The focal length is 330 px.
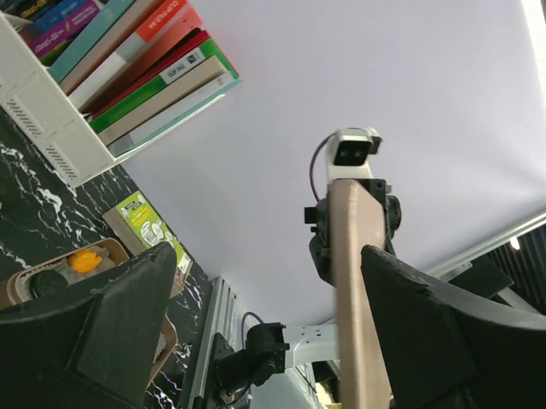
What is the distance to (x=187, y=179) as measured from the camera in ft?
2.662

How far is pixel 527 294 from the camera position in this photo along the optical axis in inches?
151.88

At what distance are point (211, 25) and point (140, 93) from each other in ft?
0.965

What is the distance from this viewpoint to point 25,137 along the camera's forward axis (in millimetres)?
503

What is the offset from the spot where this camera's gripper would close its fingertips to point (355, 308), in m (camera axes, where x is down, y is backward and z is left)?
(0.034, -0.024, -0.044)

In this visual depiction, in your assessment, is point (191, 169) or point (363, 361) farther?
point (191, 169)

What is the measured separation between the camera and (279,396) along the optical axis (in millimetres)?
827

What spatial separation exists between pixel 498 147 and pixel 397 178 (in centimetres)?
26.1

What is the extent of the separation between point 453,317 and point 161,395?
0.520 metres

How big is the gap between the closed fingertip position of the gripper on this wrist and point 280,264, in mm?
767

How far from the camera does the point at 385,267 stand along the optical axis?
0.118 m

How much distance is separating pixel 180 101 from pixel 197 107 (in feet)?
0.344

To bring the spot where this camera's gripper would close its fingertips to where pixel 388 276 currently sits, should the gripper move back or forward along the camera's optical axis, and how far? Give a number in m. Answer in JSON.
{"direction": "back", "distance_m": 0.035}

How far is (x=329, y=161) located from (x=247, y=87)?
0.418m

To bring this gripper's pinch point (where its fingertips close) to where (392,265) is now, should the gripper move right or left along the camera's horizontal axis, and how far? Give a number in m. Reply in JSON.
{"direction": "right", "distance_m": 0.043}

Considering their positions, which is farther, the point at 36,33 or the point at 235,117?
the point at 235,117

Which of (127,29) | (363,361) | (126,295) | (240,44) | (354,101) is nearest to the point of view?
(126,295)

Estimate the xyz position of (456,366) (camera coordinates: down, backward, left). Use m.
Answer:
(0.035, -0.072, -0.040)

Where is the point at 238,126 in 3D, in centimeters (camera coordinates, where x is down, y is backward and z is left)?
(-18.9, -77.6, 8.4)

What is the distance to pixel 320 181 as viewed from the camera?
0.814m

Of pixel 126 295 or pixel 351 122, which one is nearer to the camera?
pixel 126 295

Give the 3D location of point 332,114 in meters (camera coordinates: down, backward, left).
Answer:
(-0.218, -0.777, -0.136)

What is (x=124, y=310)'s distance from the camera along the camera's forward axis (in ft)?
0.319

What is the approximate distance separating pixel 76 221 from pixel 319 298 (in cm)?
66.2

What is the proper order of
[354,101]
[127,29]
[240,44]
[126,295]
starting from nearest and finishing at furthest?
[126,295], [127,29], [240,44], [354,101]

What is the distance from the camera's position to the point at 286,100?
2.500ft

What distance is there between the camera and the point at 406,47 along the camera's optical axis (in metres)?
0.736
